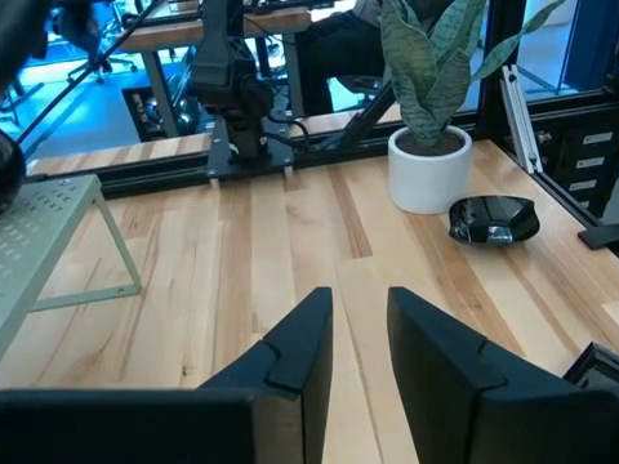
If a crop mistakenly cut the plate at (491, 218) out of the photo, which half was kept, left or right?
left
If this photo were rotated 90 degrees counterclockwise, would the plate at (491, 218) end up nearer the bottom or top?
top
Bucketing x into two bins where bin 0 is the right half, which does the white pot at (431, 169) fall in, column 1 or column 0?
column 0
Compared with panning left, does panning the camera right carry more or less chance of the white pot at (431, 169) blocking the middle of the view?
more
